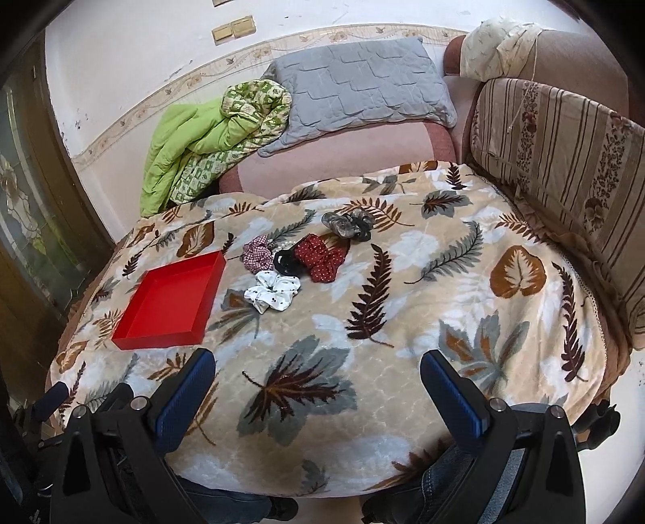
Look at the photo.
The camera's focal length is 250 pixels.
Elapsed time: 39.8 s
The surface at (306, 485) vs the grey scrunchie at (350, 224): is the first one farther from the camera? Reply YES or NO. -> NO.
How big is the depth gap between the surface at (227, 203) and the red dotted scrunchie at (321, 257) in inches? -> 11.1 in.
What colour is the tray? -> Red
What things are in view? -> A bed with a leaf-print cover, an open tray, several scrunchies, a grey pillow, a green blanket, a striped cushion and two gripper jaws are in view.
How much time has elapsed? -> 39.8 s
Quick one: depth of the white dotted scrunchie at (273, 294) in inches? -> 15.0 in.
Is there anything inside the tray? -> No, the tray is empty.
